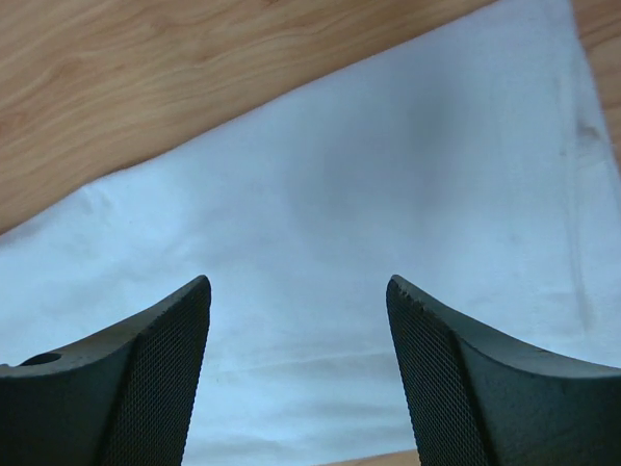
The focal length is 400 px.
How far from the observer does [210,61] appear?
0.610 feet

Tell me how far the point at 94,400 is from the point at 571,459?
73mm

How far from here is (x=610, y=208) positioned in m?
0.167

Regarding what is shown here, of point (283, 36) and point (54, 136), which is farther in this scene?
point (54, 136)

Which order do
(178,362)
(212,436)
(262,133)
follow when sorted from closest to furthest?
(178,362)
(262,133)
(212,436)

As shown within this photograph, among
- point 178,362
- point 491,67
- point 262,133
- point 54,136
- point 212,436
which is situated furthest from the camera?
point 212,436

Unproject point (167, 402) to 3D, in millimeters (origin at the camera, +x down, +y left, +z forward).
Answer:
(44, 37, 103)

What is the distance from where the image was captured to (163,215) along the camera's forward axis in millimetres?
217

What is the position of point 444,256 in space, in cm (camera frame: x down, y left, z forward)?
(1.1, -6.3, 19.0)

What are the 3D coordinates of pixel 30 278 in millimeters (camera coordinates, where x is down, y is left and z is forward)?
(29, 180, 253)

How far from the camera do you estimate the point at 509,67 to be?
159 millimetres

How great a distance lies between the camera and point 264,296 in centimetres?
21.9

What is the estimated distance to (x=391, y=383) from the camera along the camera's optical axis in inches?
8.58

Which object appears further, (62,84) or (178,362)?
(62,84)

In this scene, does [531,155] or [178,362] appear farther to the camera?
[531,155]

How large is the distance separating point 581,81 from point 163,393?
7.12 inches

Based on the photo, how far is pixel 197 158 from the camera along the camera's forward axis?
202 millimetres

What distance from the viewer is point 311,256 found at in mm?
205

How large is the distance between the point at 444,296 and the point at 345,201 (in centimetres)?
6.7

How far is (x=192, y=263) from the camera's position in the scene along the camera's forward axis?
22.3 cm

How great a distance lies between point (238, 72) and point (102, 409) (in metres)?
0.156

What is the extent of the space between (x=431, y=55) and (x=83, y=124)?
17.7cm

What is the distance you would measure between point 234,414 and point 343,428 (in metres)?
0.070
